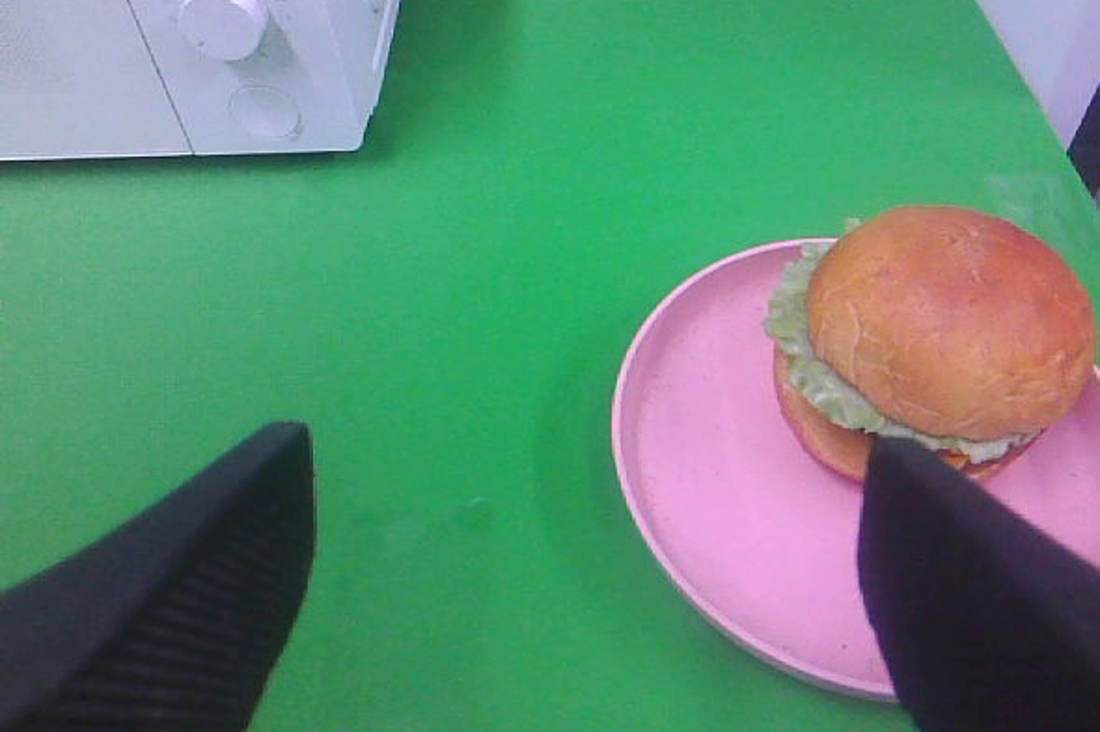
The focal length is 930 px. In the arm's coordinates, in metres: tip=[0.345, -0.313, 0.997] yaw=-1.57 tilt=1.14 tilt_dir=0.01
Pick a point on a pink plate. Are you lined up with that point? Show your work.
Pink plate: pixel (718, 490)
Where the gripper would land, going straight down: below the picture
Error right in the picture ≈ 0.055 m
Error up in the picture ≈ 0.131 m
Picture right, in the arm's axes = (cos(yaw), sin(yaw)) = (cos(-1.57), sin(-1.57)) = (0.001, -1.000)
Picture up, in the arm's axes = (-sin(yaw), cos(yaw)) = (1.000, 0.001)
Move = error right * picture right + error up * picture up = 0.055 * (0.001, -1.000) + 0.131 * (1.000, 0.001) = (0.131, -0.055) m
Goal = tip + move = (0.345, -0.313) + (0.131, -0.055) = (0.476, -0.368) m
Length of the move = sqrt(0.131^2 + (-0.055)^2) = 0.142 m
Lined up (within 0.02 m)? 0.142 >= 0.02, so no
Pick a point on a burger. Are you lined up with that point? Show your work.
Burger: pixel (942, 330)
Where the gripper would land, going straight down: below the picture
Error right in the picture ≈ 0.123 m
Error up in the picture ≈ 0.143 m
Picture right, in the arm's axes = (cos(yaw), sin(yaw)) = (cos(-1.57), sin(-1.57)) = (0.001, -1.000)
Picture up, in the arm's axes = (-sin(yaw), cos(yaw)) = (1.000, 0.001)
Move = error right * picture right + error up * picture up = 0.123 * (0.001, -1.000) + 0.143 * (1.000, 0.001) = (0.143, -0.123) m
Goal = tip + move = (0.345, -0.313) + (0.143, -0.123) = (0.488, -0.436) m
Length of the move = sqrt(0.143^2 + (-0.123)^2) = 0.189 m
Lined up (within 0.02 m)? 0.189 >= 0.02, so no
